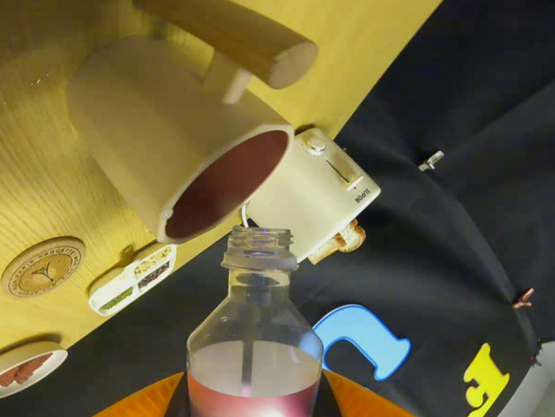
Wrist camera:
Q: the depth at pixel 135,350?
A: 54.9 cm
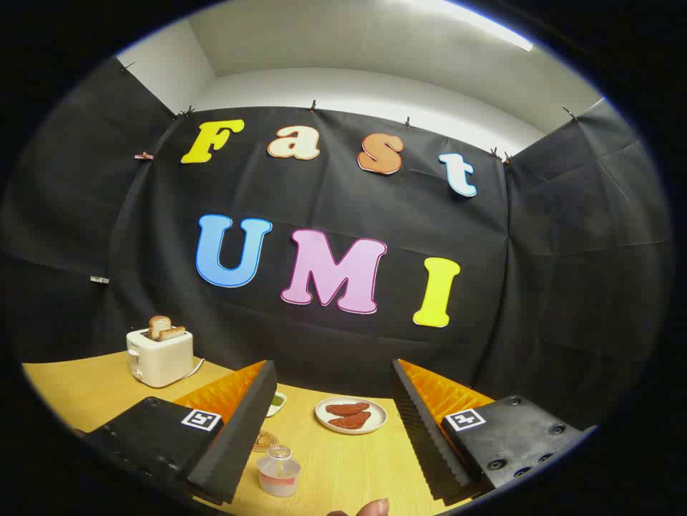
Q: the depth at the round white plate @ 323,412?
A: 48.4 cm
